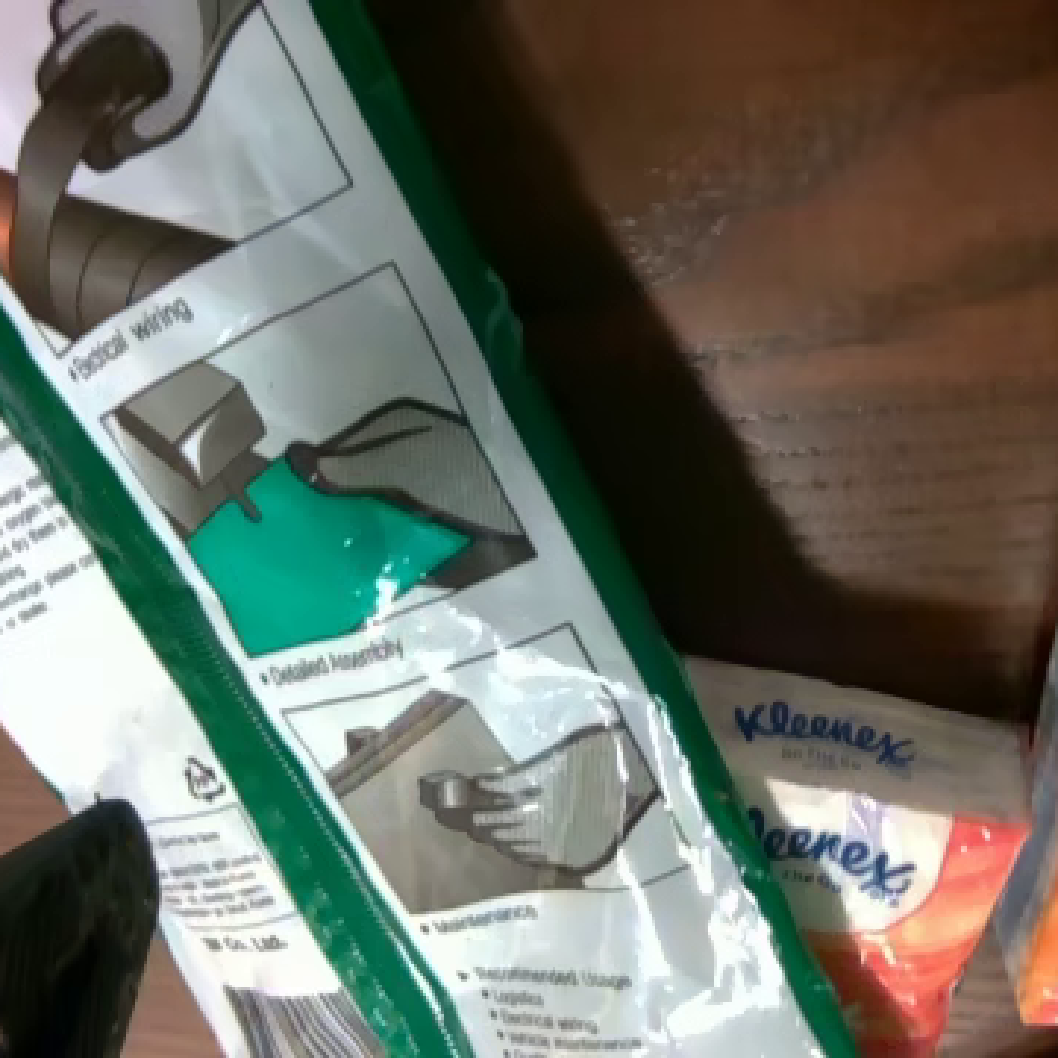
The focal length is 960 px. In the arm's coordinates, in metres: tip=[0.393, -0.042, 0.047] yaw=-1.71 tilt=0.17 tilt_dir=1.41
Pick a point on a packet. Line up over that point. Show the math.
Packet: at (877, 780)
Going straight down, the gripper lands at: (650, 710)
Gap right in the image ≈ 0.030 m
Gap up in the image ≈ -0.012 m
Image right, in the arm's axes = (cos(yaw), sin(yaw)) = (cos(-1.71), sin(-1.71)) = (-0.139, -0.990)
Image up, in the arm's axes = (-sin(yaw), cos(yaw)) = (0.990, -0.139)
Move = gap right × image right + gap up × image up = 0.030 × (-0.139, -0.990) + (-0.012) × (0.990, -0.139) = (-0.016, -0.028) m
New position = tip + move = (0.393, -0.042) + (-0.016, -0.028) = (0.377, -0.070) m
Distance to move = √((-0.016)² + (-0.028)²) = 0.032 m
Lined up already (within 0.02 m)? 0.032 ≥ 0.02, so no
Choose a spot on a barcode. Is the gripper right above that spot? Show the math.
Barcode: at (277, 1015)
Going straight down, the gripper lands at: (650, 710)
Gap right in the image ≈ -0.067 m
Gap up in the image ≈ -0.081 m
Image right, in the arm's axes = (cos(yaw), sin(yaw)) = (cos(-1.71), sin(-1.71)) = (-0.139, -0.990)
Image up, in the arm's axes = (-sin(yaw), cos(yaw)) = (0.990, -0.139)
Move = gap right × image right + gap up × image up = -0.067 × (-0.139, -0.990) + (-0.081) × (0.990, -0.139) = (-0.071, 0.078) m
New position = tip + move = (0.393, -0.042) + (-0.071, 0.078) = (0.322, 0.036) m
Distance to move = √((-0.071)² + 0.078²) = 0.105 m
Lined up (within 0.02 m)? 0.105 ≥ 0.02, so no
